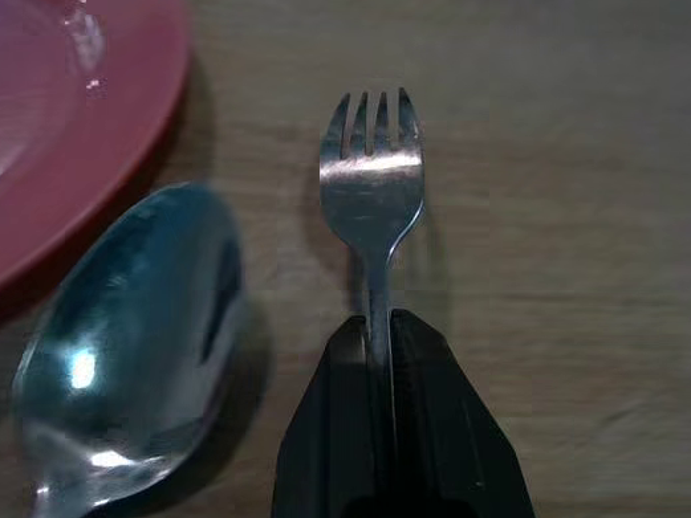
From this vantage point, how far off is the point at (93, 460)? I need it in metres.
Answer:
0.084 metres
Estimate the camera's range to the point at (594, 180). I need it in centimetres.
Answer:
14.8 centimetres
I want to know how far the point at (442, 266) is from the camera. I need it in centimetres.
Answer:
12.5 centimetres
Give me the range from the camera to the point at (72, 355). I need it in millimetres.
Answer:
85 millimetres
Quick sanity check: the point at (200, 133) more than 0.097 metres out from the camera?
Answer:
yep
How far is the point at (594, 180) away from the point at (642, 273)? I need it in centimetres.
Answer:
3.1 centimetres
